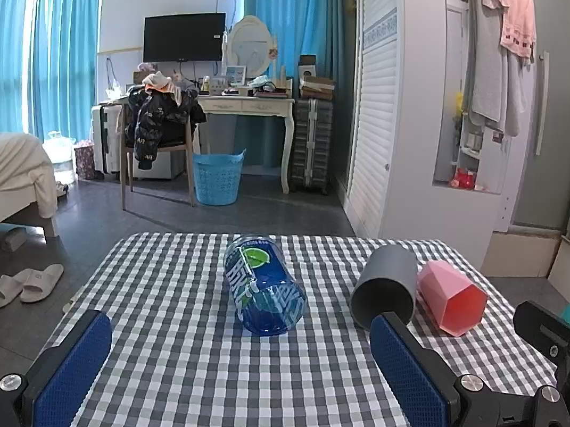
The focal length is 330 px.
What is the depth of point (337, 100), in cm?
240.3
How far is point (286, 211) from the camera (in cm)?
214.8
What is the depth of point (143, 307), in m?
0.355
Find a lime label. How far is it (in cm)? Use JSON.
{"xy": [256, 257], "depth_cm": 34.5}
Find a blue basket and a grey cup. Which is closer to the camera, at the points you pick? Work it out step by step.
Blue basket: pixel (214, 171), depth ≈ 209.9 cm
Grey cup: pixel (383, 291), depth ≈ 34.9 cm
Comparison: 34.9 < 209.9
Answer: grey cup
